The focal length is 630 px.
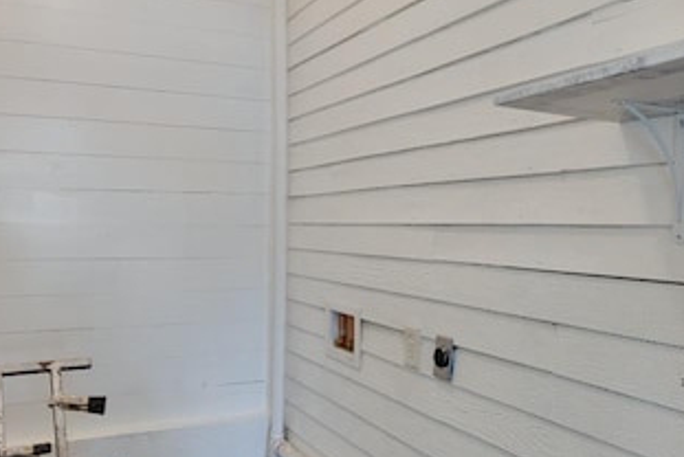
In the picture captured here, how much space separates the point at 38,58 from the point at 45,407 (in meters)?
1.64

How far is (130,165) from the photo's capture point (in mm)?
3063

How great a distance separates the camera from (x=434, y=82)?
214 centimetres

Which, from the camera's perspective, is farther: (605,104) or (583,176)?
(583,176)

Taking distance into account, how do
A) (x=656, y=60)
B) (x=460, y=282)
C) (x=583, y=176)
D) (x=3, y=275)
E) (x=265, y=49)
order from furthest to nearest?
(x=265, y=49) > (x=3, y=275) > (x=460, y=282) > (x=583, y=176) > (x=656, y=60)

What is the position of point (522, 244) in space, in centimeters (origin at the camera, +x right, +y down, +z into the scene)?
(49, 5, 177)

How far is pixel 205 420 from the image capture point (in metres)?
3.17

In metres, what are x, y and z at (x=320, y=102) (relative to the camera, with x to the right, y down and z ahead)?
(-0.11, -0.59, 2.96)

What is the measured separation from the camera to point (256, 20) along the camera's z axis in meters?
3.33

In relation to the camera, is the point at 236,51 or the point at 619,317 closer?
the point at 619,317

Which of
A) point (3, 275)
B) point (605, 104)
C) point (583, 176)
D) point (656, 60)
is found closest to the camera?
point (656, 60)

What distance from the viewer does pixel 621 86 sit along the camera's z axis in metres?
1.17

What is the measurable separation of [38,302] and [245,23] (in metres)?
1.75

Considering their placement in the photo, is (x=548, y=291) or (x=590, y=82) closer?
(x=590, y=82)

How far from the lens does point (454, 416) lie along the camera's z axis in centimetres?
202

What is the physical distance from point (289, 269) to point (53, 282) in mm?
1144

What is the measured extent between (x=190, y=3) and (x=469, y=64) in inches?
71.3

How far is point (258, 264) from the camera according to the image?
3.34 metres

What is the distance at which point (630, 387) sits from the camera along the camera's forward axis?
1455 millimetres

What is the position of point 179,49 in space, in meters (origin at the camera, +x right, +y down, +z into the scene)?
(-0.83, -0.91, 3.16)

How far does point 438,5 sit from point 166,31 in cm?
161

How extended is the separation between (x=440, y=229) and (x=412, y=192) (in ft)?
0.72

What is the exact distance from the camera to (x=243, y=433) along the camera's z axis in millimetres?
3242
